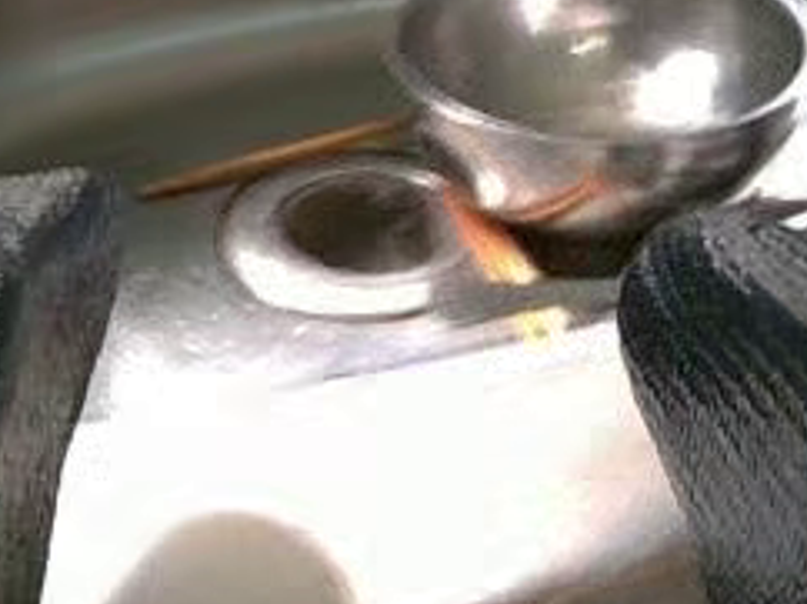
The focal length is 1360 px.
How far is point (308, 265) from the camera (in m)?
0.50
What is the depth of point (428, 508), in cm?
9.9
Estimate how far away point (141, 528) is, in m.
0.10
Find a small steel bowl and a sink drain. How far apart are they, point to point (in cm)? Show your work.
Small steel bowl: at (598, 88), depth ≈ 52.1 cm
Sink drain: at (348, 238), depth ≈ 51.4 cm
Gap in the image plane ≈ 11.2 cm
Depth gap = 52.1 − 51.4 = 0.7 cm
Straight-line distance = √(gap in the image plane² + depth gap²) = √(11.2² + 0.7²) = 11.2 cm
